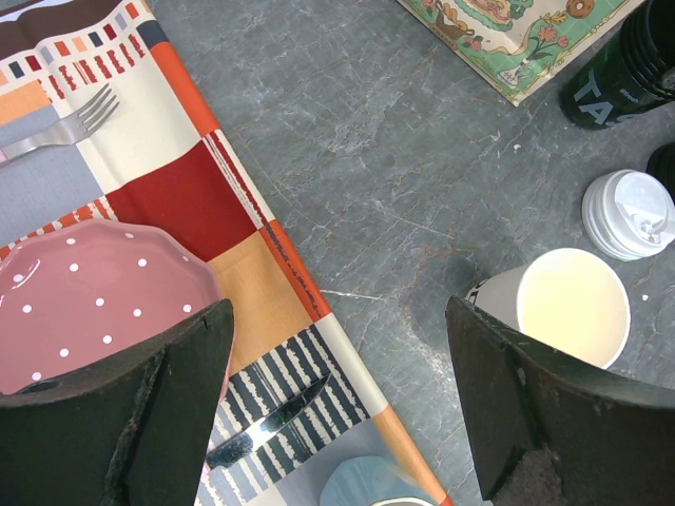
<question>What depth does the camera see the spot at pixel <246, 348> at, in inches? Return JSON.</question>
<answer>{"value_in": 13.5}</answer>
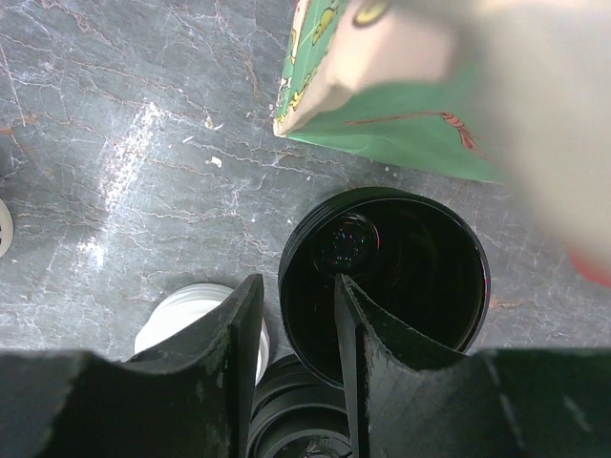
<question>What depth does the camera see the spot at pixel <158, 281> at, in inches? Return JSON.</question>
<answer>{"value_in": 10.5}</answer>
